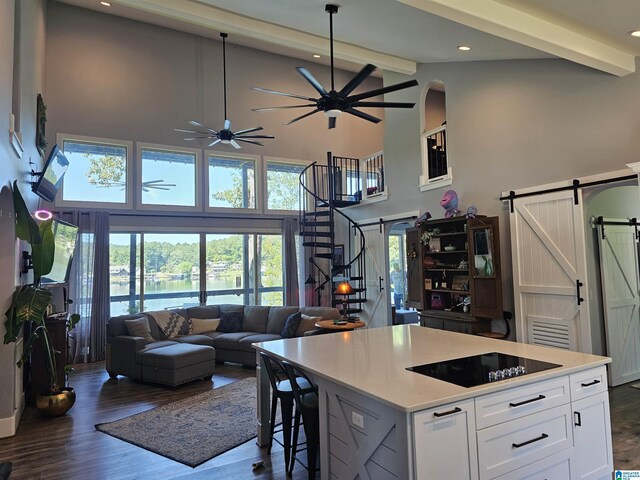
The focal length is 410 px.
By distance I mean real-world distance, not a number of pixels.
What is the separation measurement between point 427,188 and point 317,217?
307 centimetres

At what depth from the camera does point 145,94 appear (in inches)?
318

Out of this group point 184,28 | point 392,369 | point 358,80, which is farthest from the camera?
point 184,28

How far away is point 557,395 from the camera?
2273mm

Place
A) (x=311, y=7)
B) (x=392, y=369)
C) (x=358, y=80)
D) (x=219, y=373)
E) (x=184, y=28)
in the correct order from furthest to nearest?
(x=184, y=28)
(x=219, y=373)
(x=311, y=7)
(x=358, y=80)
(x=392, y=369)

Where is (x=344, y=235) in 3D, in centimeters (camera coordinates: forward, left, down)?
(977, -59, -11)

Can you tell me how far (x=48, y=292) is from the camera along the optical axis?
14.2 ft

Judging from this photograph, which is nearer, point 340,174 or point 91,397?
point 91,397

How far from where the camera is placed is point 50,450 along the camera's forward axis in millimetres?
3660

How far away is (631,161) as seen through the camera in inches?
168

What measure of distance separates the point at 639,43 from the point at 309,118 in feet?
22.5

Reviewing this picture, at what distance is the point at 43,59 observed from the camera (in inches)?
271

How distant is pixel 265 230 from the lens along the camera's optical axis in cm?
916

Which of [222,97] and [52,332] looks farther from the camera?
[222,97]

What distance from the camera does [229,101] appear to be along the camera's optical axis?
8852 mm

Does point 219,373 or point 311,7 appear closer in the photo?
point 311,7

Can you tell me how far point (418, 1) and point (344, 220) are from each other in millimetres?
6553

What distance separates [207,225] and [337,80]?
192 inches

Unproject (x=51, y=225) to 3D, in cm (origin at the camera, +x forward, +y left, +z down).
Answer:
(457, 300, -16)

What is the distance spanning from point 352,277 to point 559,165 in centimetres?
453

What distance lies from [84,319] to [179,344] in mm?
2360

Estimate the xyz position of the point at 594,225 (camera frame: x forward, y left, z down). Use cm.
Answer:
(498, -335, -18)

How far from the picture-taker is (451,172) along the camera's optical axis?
642 cm
